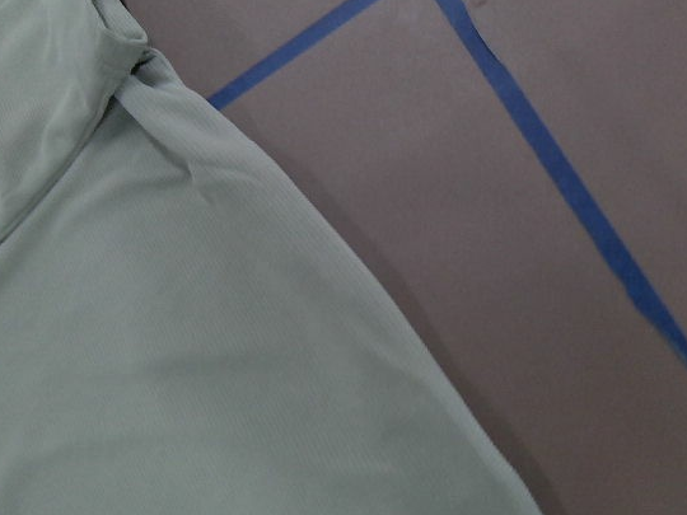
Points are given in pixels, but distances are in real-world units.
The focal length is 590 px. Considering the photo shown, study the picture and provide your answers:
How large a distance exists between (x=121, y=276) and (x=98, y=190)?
5.1 cm

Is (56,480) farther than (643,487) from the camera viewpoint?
Yes

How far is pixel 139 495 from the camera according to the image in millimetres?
298

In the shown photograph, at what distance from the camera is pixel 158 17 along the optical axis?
1.082ft

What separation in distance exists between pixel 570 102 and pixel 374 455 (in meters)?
0.18

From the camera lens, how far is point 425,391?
254 mm

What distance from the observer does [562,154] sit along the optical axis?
25.8cm

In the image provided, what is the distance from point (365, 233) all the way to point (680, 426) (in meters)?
0.15

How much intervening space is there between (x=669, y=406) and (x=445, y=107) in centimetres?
15.8

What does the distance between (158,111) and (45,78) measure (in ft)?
0.32

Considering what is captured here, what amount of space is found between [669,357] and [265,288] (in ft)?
0.58

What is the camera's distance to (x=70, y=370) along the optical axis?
12.53 inches

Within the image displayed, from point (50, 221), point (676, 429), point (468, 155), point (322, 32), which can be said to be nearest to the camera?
point (676, 429)

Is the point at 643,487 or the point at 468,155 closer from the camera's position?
the point at 643,487

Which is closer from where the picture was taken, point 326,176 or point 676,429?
point 676,429

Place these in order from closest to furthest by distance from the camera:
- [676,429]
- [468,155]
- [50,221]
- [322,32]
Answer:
[676,429] < [468,155] < [322,32] < [50,221]

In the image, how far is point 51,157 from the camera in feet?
1.08

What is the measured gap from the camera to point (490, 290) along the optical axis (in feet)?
0.85

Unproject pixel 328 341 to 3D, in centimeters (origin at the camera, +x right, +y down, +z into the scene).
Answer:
(-0.7, 3.9, 27.3)

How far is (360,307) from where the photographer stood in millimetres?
264

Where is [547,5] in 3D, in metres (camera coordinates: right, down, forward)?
(0.092, -0.113, 0.267)

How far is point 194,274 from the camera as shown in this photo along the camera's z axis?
0.30 metres

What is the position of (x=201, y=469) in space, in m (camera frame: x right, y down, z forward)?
(-0.070, 0.105, 0.290)
